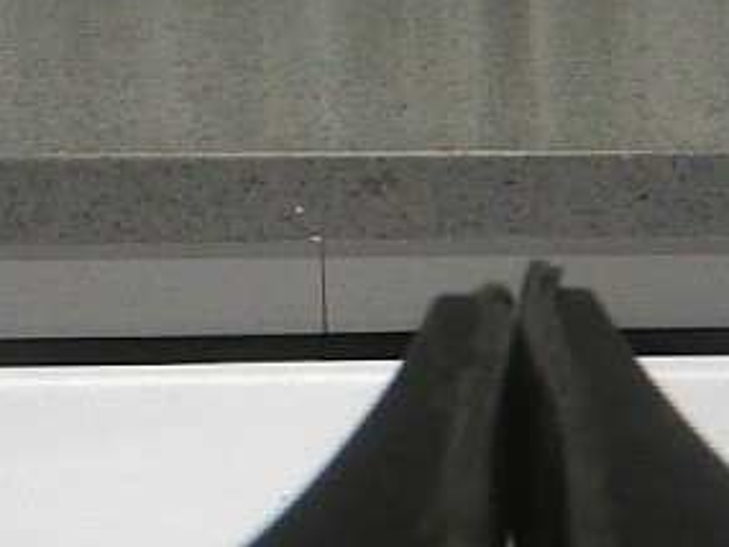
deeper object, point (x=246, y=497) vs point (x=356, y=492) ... point (x=246, y=497)
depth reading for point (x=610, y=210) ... 20.2 inches
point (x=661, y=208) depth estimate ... 20.1 inches
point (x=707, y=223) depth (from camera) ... 20.2 inches
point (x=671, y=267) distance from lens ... 21.0 inches
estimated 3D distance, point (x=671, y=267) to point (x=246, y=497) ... 7.8 inches
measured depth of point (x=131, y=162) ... 20.5 inches
